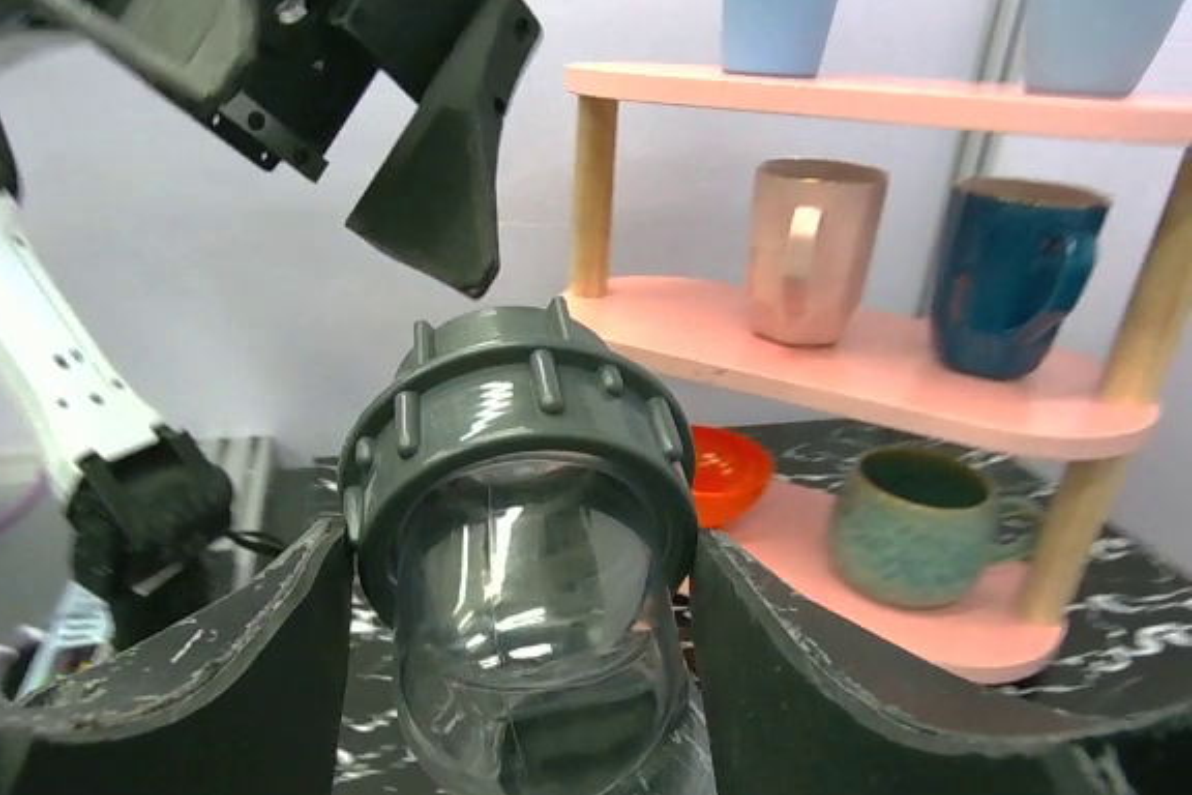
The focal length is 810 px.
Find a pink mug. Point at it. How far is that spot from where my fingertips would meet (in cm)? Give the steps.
Where the fingertips would meet: at (528, 543), depth ≈ 14.9 cm
Pink mug: at (816, 210), depth ≈ 46.2 cm
Forward = object depth - fingertip depth = 46.2 - 14.9 = 31.3 cm
Right of the fingertips ≈ 16.1 cm
Down from the fingertips ≈ -15.0 cm
Total distance = √(forward² + right² + down²) = √(31.3² + 16.1² + (-15.0)²) = 38.3 cm
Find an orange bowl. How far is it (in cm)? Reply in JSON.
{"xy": [733, 468], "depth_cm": 64.5}
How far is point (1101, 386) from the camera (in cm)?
48.1
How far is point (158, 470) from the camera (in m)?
0.470
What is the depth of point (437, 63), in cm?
27.6
